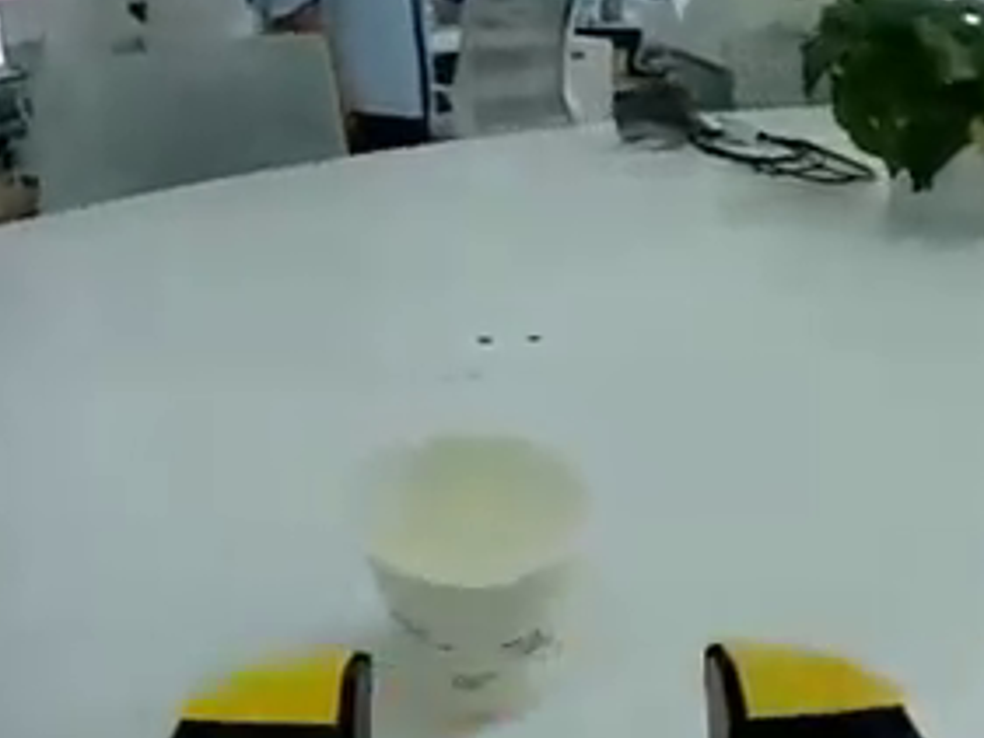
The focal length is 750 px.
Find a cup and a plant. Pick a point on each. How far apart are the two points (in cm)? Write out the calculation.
Cup: at (474, 515), depth ≈ 22.2 cm
Plant: at (933, 78), depth ≈ 65.1 cm
Gap across the image ≈ 51.7 cm
Depth gap = 65.1 − 22.2 = 42.9 cm
Straight-line distance = √(gap across the image² + depth gap²) = √(51.7² + 42.9²) = 67.2 cm
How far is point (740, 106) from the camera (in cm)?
154.3
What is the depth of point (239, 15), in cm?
197.3
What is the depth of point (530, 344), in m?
0.497
